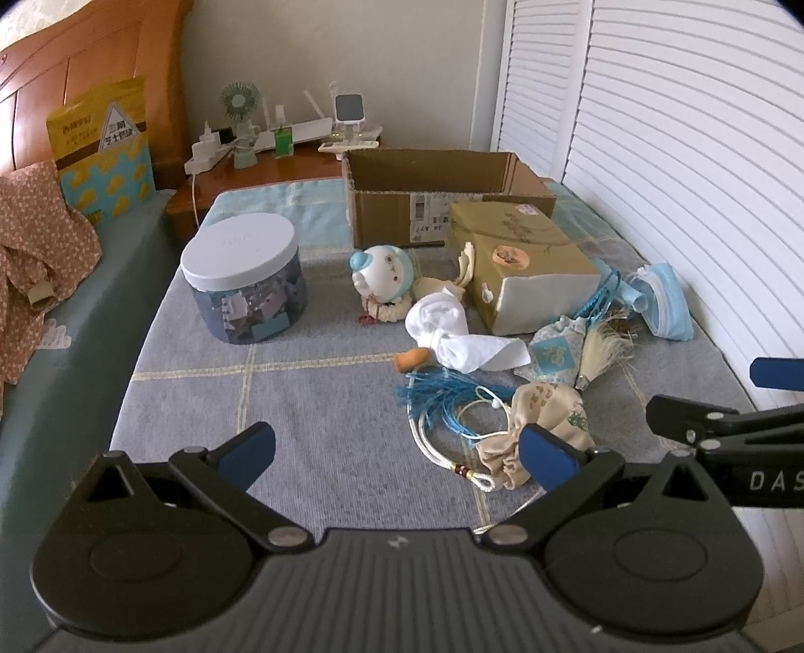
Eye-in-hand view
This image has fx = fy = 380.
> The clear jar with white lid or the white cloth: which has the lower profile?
white cloth
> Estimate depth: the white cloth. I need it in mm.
258
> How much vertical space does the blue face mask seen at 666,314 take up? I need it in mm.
41
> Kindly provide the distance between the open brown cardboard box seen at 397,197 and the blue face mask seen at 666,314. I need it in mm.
283
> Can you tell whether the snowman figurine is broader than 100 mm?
No.
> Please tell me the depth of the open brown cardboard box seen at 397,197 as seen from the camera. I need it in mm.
344
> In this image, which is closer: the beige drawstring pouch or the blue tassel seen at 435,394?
beige drawstring pouch
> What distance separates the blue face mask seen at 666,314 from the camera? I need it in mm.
285
